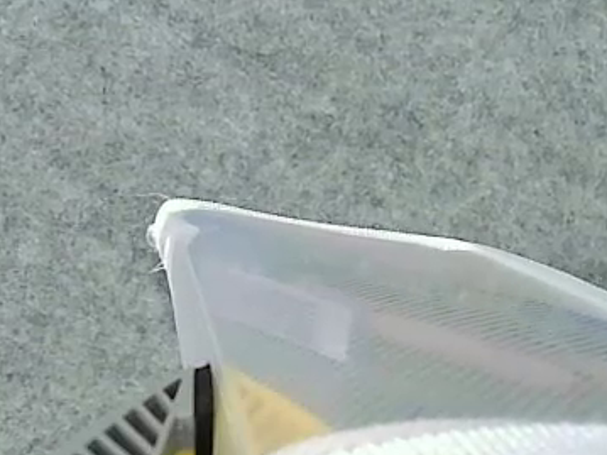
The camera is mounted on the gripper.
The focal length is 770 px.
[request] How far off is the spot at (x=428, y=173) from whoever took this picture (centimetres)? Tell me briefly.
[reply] Measured from the camera, the spot at (x=428, y=173) is 31.8cm away.
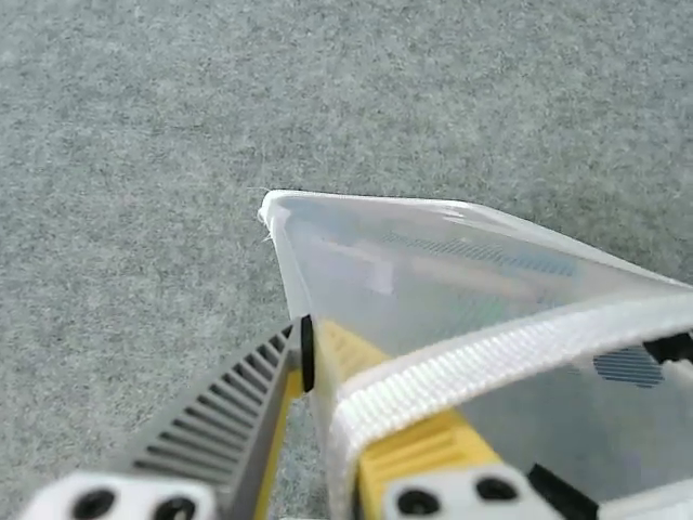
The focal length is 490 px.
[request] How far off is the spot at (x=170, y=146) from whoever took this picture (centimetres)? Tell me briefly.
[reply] Measured from the camera, the spot at (x=170, y=146) is 31.1cm away.
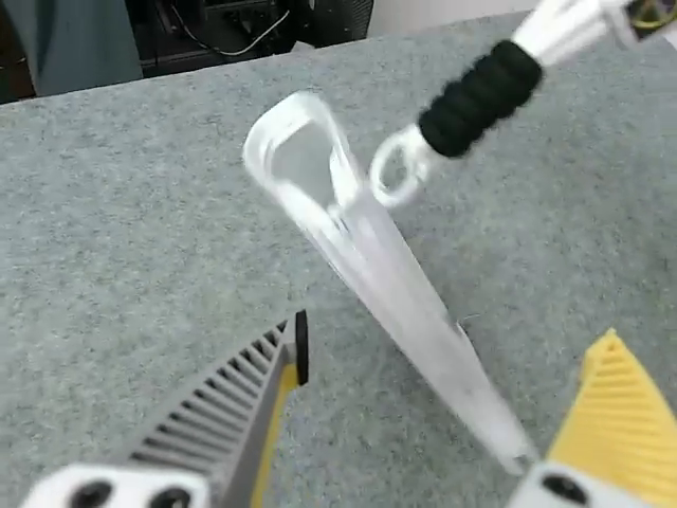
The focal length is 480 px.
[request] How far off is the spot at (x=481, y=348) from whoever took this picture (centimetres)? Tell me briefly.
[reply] Measured from the camera, the spot at (x=481, y=348) is 36.5cm away.
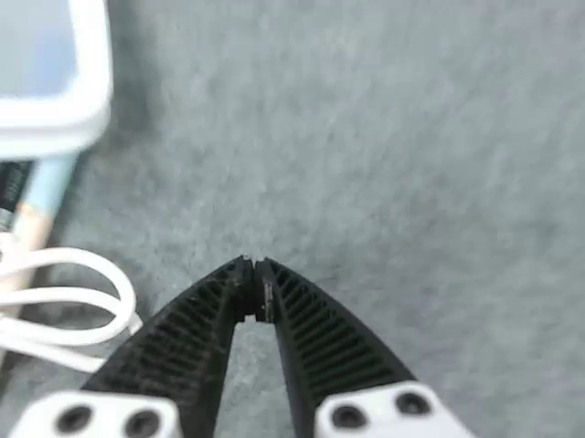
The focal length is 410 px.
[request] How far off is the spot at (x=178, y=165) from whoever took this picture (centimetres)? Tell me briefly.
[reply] Measured from the camera, the spot at (x=178, y=165) is 19.3cm away.
